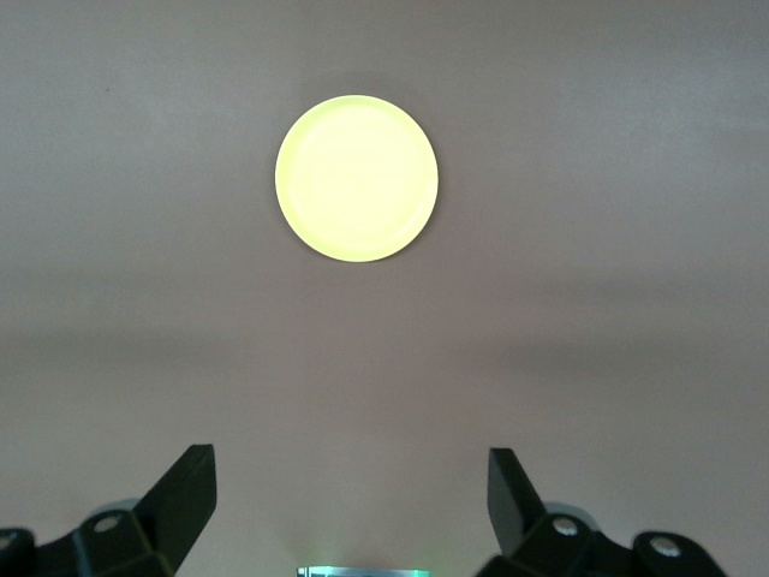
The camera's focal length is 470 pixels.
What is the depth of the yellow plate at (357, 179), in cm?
52.9
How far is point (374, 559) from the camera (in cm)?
67.6
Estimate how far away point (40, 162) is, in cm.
54.7
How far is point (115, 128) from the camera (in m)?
0.536
